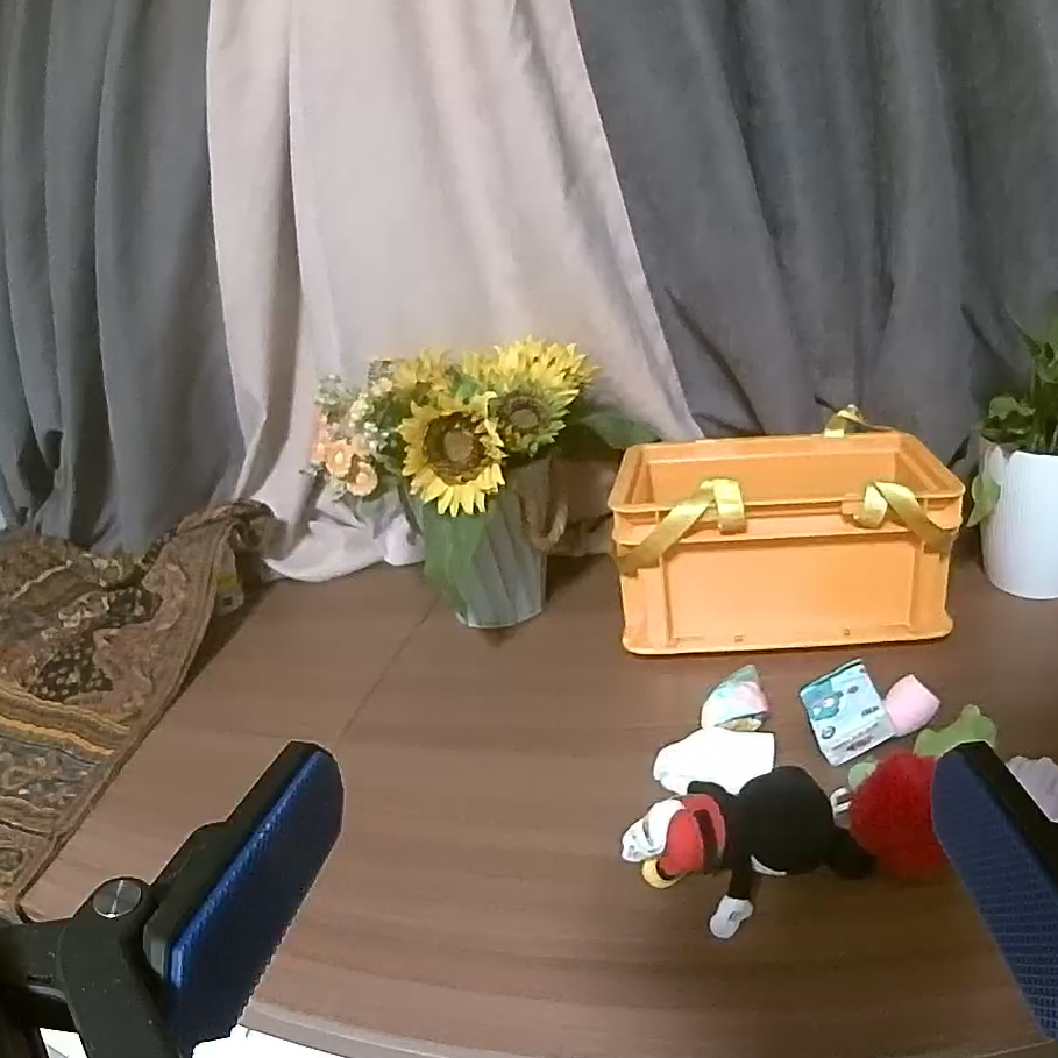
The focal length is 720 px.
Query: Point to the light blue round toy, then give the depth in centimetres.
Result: I can't spot any light blue round toy.
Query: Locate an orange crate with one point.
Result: (785, 545)
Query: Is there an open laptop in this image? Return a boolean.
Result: false
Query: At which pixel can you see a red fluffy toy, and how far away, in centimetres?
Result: (892, 807), 35.7 cm
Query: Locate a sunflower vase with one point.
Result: (491, 498)
